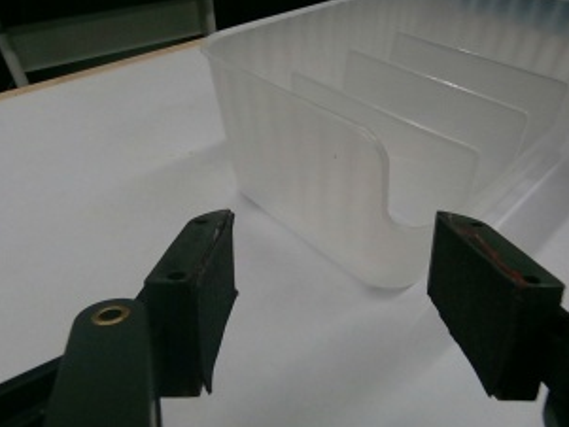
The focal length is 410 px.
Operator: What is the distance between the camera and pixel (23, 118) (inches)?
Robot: The camera is 13.3 in from pixel (23, 118).
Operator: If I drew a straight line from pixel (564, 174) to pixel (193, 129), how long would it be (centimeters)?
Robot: I get 27.0 cm.
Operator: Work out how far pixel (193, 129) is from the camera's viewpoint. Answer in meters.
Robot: The depth is 0.322 m.
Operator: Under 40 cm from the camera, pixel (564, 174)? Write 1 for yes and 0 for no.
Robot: 1
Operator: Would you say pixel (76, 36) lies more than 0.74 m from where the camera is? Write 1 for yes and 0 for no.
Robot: 1
